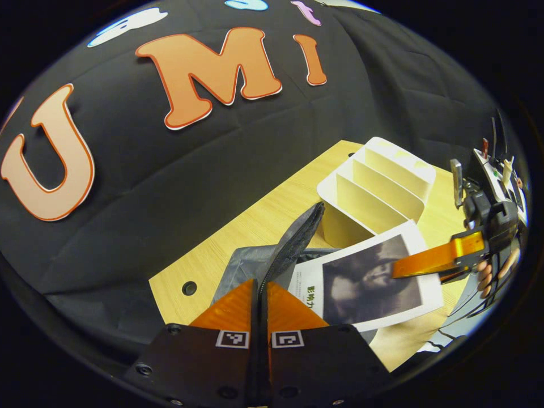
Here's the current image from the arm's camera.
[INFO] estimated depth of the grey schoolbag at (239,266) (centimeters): 44.7
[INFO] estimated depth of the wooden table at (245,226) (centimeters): 59.5
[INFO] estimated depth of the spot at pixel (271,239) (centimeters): 53.5
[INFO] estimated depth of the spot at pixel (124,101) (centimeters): 21.4
